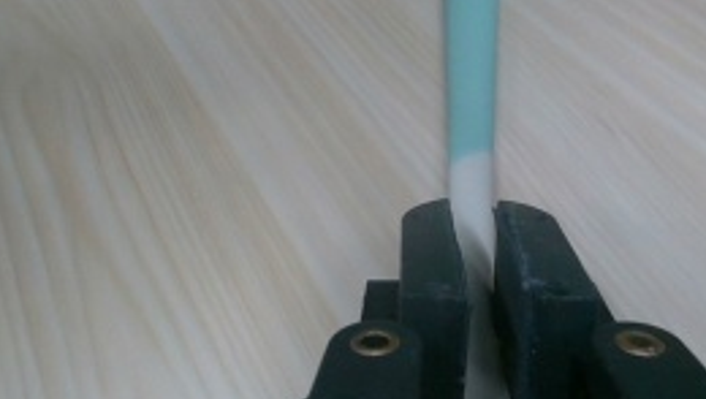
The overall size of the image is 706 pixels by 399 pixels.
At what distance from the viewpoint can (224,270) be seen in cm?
12.8

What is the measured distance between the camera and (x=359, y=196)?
0.131 metres

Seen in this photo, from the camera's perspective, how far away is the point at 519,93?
13.7 cm

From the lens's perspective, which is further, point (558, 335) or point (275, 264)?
point (275, 264)

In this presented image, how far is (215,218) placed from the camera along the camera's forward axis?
0.442 feet

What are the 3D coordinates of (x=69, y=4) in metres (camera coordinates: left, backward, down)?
(0.082, -0.184, -0.057)

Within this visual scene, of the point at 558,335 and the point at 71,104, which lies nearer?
the point at 558,335

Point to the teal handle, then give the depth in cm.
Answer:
(471, 39), 14.5 cm

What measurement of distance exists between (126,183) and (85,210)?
11mm

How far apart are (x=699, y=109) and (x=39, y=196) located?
0.505ft

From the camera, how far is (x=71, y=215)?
0.143m

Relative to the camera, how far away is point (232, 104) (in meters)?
0.152

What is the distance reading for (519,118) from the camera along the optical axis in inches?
5.25

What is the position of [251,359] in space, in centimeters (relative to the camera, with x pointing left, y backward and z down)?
(1.9, -11.6, 3.1)

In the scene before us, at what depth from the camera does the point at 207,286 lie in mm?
126

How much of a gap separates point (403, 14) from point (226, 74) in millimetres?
49

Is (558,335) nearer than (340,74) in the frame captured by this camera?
Yes
